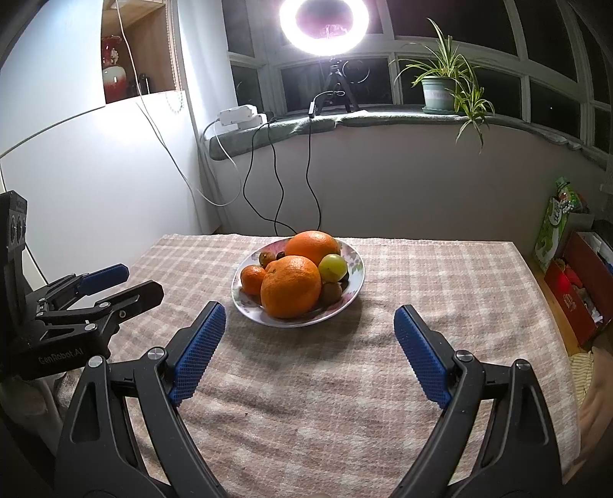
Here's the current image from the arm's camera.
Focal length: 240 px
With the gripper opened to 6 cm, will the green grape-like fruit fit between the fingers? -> Yep
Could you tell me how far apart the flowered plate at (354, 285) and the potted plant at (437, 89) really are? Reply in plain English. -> It comes to 59.0 cm.
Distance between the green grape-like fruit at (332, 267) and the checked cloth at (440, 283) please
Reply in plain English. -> My estimate is 16.0 cm.
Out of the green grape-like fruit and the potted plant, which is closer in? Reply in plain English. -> The green grape-like fruit is the nearer one.
